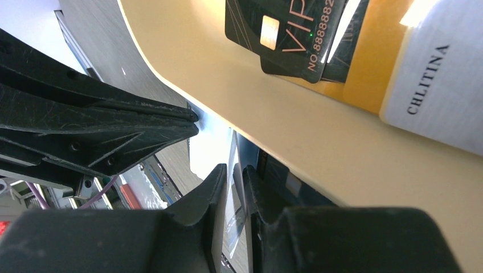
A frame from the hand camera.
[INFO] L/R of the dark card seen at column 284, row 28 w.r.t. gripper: right
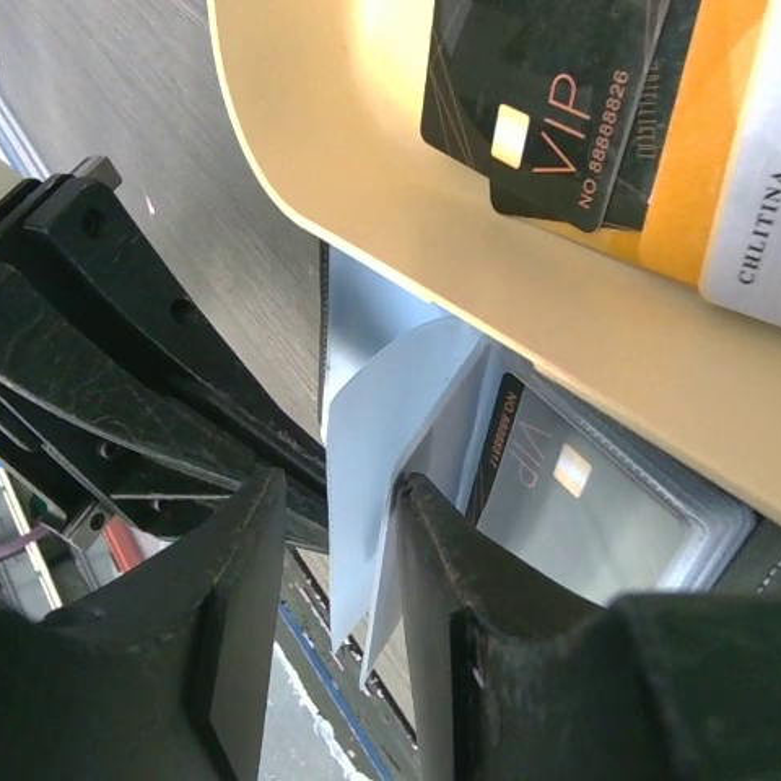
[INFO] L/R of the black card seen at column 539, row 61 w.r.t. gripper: right
